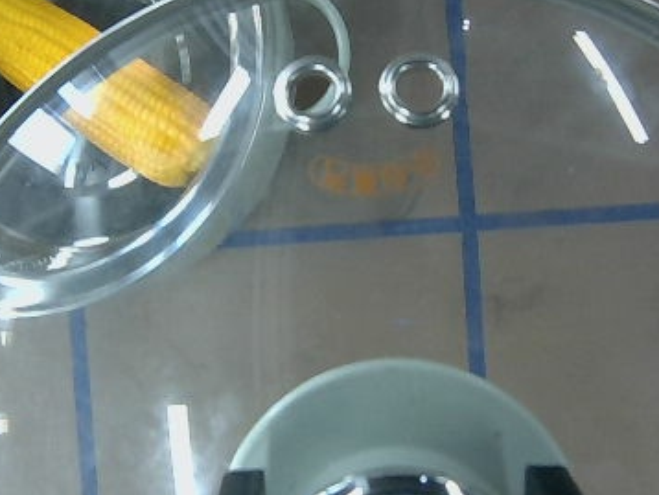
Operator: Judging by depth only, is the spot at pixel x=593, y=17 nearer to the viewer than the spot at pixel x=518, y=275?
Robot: yes
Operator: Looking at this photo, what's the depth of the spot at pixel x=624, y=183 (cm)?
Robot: 41.7
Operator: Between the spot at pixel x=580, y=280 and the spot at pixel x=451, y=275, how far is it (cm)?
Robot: 7.1
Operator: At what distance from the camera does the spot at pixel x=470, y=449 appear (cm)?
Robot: 15.0
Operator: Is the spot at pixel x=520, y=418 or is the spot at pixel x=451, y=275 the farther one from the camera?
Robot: spot at pixel x=451, y=275
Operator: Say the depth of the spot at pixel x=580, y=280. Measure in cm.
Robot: 46.2
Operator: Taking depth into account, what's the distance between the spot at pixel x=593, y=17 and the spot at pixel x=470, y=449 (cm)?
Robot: 10.6
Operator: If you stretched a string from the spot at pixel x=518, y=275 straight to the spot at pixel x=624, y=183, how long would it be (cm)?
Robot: 8.0
